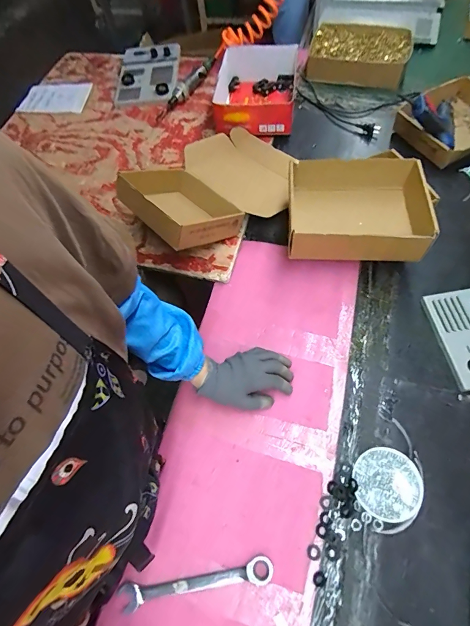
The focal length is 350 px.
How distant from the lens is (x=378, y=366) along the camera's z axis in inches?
24.44

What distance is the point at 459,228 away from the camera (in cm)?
75.8

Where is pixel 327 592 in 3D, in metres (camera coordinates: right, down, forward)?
(0.127, 0.385, 0.480)

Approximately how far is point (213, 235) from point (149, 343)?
298mm

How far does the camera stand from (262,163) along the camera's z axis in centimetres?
87.6

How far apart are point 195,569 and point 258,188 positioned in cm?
73.8

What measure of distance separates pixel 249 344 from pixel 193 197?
1.291ft

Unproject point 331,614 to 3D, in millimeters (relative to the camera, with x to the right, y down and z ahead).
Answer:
(130, 407, 472)

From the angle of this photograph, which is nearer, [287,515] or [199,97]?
[287,515]

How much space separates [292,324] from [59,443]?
0.490 meters

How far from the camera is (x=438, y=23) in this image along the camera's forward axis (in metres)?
1.153

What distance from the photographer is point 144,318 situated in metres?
0.473

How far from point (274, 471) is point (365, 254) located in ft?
1.323

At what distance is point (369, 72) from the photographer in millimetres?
985

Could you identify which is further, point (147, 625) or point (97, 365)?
point (147, 625)

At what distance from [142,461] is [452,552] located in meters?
0.475

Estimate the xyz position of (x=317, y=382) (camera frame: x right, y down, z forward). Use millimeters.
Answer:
(146, 122, 613)

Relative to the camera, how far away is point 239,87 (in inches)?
40.63

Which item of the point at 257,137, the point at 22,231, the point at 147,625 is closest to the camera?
the point at 22,231

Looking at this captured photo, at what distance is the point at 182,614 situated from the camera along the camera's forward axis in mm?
479

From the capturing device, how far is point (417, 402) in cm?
58.7

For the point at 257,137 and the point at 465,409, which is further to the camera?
the point at 257,137

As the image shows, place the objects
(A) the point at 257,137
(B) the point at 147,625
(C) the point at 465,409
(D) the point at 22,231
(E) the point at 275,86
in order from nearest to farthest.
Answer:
(D) the point at 22,231 → (B) the point at 147,625 → (C) the point at 465,409 → (A) the point at 257,137 → (E) the point at 275,86
